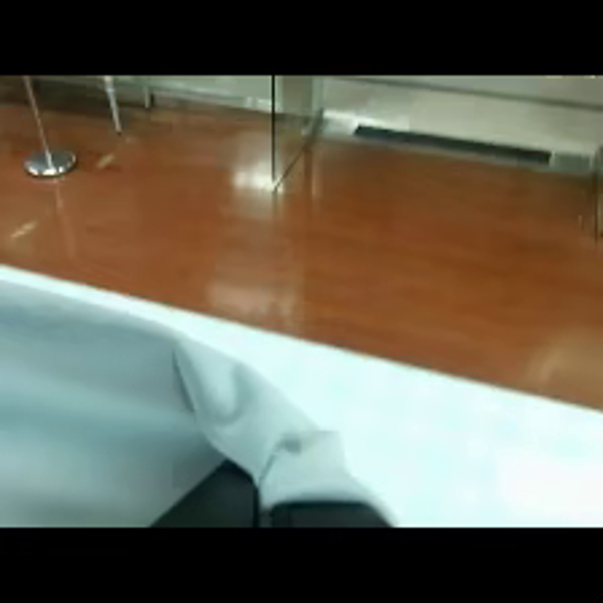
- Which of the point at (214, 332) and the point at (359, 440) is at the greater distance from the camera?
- The point at (214, 332)
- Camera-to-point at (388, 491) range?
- 75.0 cm
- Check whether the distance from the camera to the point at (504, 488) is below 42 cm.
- No
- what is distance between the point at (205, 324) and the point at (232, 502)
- 81.9 cm
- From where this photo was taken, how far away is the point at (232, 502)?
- 14.4 cm
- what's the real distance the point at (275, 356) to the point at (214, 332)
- 10.8 cm
